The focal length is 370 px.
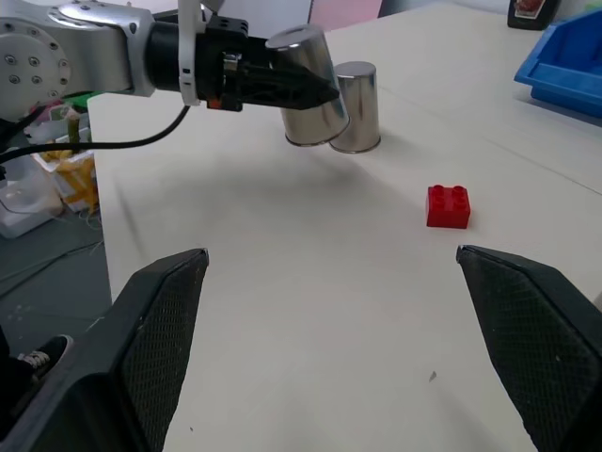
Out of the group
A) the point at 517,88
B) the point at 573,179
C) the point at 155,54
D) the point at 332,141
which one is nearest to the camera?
the point at 155,54

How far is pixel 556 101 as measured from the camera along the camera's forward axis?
0.433 meters

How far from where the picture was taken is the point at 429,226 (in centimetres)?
30.1

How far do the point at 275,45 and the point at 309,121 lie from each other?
2.65 inches

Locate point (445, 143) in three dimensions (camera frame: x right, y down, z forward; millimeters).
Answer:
(162, -89, 400)

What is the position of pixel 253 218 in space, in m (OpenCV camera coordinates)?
(-0.037, -0.006, 0.333)

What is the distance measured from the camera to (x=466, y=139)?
0.402 m

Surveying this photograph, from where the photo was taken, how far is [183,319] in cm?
8.2

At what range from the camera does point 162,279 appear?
7.5cm

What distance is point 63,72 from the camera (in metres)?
0.250

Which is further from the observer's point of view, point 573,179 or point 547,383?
point 573,179

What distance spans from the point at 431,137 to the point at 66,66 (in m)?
0.348

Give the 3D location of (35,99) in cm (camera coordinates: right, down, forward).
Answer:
(-17.7, -8.6, 25.1)

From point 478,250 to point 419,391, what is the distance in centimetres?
13.7

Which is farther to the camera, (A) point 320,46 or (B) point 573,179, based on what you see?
(B) point 573,179

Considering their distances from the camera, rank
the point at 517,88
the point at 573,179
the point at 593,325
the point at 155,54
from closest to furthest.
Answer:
1. the point at 593,325
2. the point at 155,54
3. the point at 573,179
4. the point at 517,88

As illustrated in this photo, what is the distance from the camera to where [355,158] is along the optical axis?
394 millimetres

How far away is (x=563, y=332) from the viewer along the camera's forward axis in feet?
0.205

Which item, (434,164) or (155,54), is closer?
(155,54)

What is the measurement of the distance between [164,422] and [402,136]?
1.333 ft

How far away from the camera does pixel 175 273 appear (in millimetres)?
79

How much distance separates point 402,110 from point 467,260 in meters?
0.414

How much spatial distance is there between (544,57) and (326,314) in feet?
1.402
